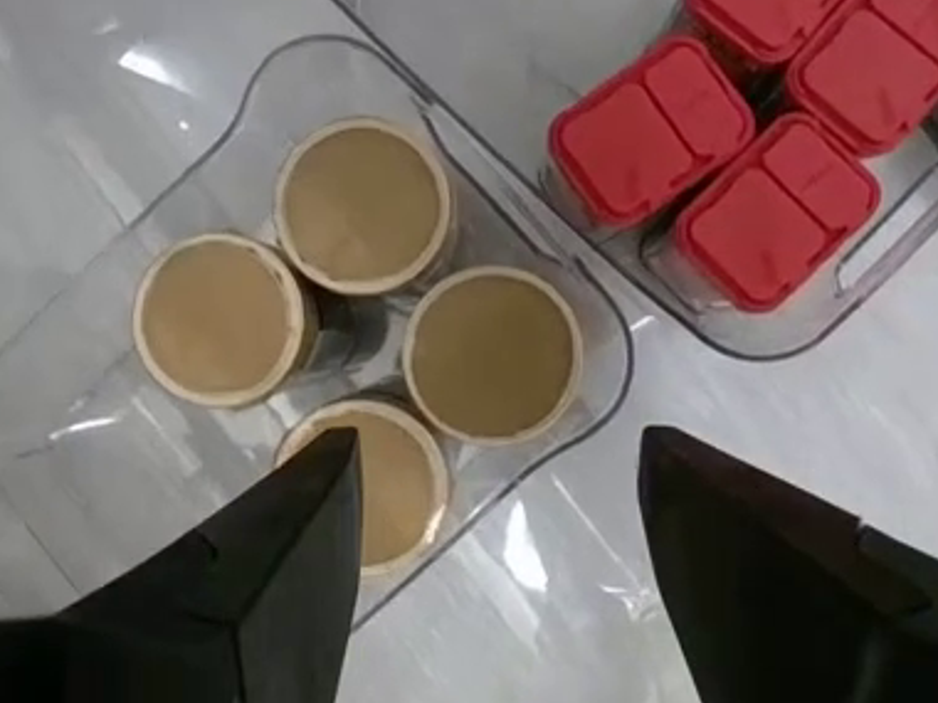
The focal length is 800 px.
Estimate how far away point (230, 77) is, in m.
0.384
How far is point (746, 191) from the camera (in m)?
0.282
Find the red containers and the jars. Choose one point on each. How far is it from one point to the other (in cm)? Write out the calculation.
Red containers: at (860, 67), depth ≈ 27.9 cm
Jars: at (359, 198), depth ≈ 26.3 cm
Gap across the image ≈ 18.1 cm
Depth gap = 27.9 - 26.3 = 1.6 cm
Total distance = √(gap across the image² + depth gap²) = √(18.1² + 1.6²) = 18.2 cm
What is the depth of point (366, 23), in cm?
37.9
